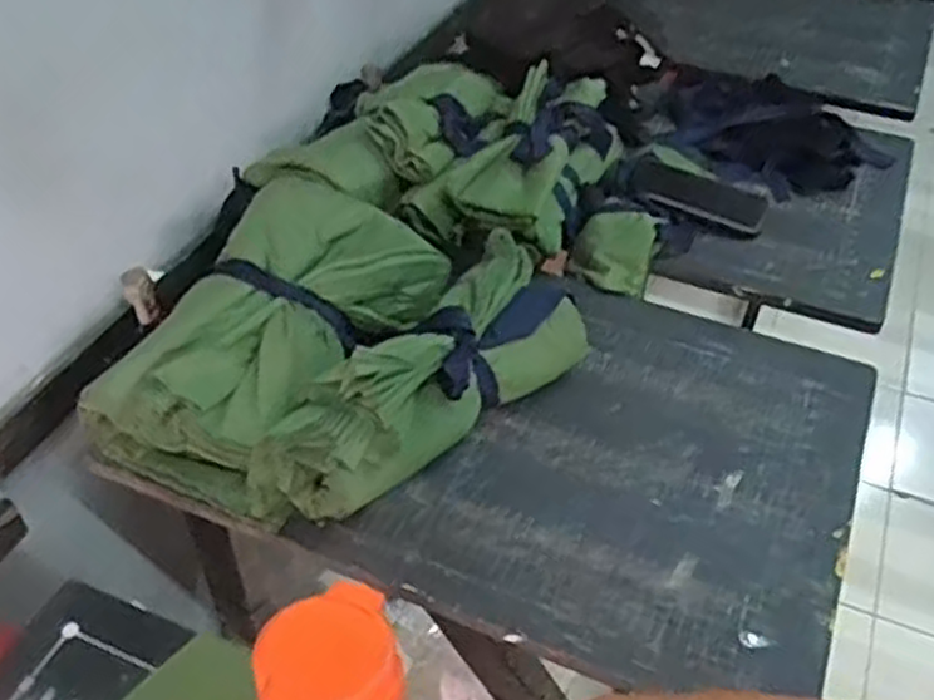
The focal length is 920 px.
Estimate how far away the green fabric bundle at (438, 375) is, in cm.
76.4
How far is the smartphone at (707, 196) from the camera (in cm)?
104.7
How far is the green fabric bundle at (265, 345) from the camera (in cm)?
79.8
